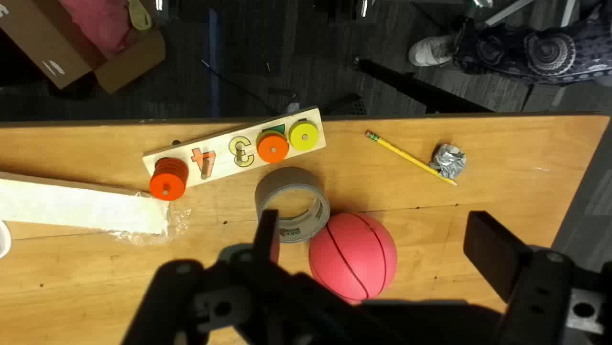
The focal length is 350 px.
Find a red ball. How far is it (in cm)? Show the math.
Pixel: (354, 252)
Endpoints: (322, 229), (387, 285)
Size in pixels = √((387 - 322)² + (285 - 229)²) = 86 px
Physical size ≈ 10.9 cm
Depth = focal length · physical size / size in pixels = 350 · 10.9 / 86 = 44.4 cm
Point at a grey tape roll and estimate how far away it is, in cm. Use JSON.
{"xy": [300, 226], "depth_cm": 48.8}
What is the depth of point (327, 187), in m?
0.493
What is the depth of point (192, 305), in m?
0.093
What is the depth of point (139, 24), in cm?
101.8
